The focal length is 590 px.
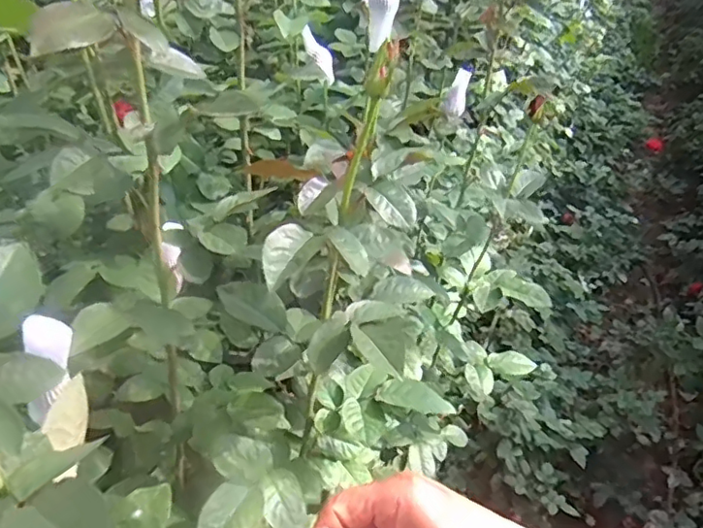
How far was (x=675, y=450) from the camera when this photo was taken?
1.74 metres

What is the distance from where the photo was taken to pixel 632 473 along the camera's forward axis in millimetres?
1568

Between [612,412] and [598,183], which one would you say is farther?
[598,183]

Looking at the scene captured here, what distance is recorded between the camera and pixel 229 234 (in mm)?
398

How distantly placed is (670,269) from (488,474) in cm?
160.0

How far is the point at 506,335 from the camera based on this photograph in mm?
1663

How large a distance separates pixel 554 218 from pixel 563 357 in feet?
2.78

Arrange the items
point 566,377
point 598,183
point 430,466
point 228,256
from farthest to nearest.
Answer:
point 598,183
point 566,377
point 430,466
point 228,256

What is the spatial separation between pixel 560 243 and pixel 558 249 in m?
0.07

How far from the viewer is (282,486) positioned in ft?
1.40

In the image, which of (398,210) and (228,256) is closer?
(398,210)

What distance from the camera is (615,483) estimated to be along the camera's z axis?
5.167 feet

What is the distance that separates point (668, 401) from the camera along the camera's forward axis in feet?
6.42

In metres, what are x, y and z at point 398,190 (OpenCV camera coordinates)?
(0.028, -0.043, 0.347)

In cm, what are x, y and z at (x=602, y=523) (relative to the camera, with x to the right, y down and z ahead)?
(71.6, 73.8, 161.5)

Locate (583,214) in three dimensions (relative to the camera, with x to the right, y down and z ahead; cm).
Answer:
(91.8, -19.3, 228.0)

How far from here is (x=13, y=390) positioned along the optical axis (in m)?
0.23

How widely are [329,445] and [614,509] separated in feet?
4.67

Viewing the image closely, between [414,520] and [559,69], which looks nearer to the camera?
[414,520]

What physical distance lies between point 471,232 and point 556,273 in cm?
132.6

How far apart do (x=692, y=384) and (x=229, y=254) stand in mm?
1414

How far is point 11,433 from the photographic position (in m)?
0.19

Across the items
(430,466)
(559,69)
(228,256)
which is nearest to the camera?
(228,256)
